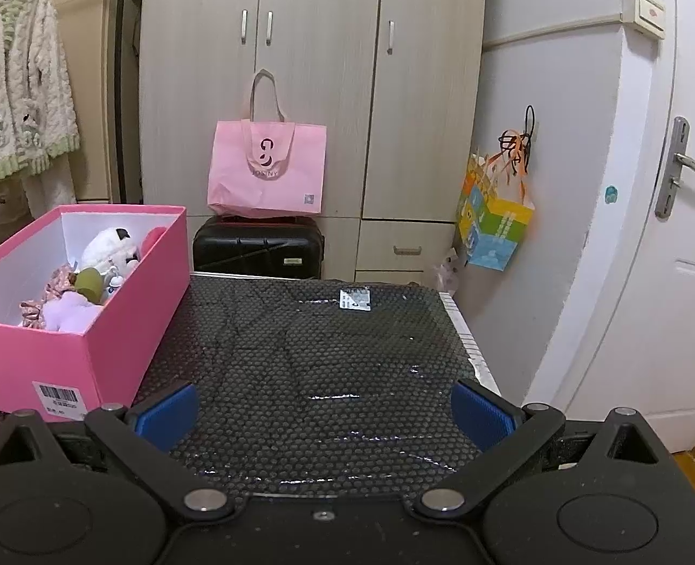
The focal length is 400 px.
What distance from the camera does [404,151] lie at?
121.2 centimetres

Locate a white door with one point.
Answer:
[679,242]

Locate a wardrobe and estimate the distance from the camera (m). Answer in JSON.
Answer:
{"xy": [312, 54], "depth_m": 1.025}

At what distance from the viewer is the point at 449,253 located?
4.491 ft

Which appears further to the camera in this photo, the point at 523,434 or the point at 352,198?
the point at 352,198

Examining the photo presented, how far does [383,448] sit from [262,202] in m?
0.856

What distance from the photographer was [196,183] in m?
1.139

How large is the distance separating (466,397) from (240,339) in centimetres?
35.3

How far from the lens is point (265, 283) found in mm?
545

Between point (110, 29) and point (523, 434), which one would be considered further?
point (110, 29)

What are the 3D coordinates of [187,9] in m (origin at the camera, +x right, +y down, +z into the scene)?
(-0.442, -0.791, 0.890)

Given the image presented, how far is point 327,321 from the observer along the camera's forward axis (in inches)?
18.94

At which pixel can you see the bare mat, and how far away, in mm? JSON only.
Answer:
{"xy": [329, 345], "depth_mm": 439}

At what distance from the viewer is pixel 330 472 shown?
0.288 metres

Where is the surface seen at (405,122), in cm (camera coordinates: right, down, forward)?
(18.5, -49.6, 116.7)

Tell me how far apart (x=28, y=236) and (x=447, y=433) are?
1.732ft

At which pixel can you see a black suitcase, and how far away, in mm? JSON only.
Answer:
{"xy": [255, 248], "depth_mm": 1035}

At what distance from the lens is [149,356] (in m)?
0.365

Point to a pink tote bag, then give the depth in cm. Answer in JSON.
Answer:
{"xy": [270, 170], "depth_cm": 104.7}

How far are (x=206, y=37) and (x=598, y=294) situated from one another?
120.0cm

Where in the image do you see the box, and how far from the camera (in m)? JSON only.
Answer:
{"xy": [59, 351], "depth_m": 0.231}

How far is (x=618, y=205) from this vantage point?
655 mm

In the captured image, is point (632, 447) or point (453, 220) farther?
point (453, 220)
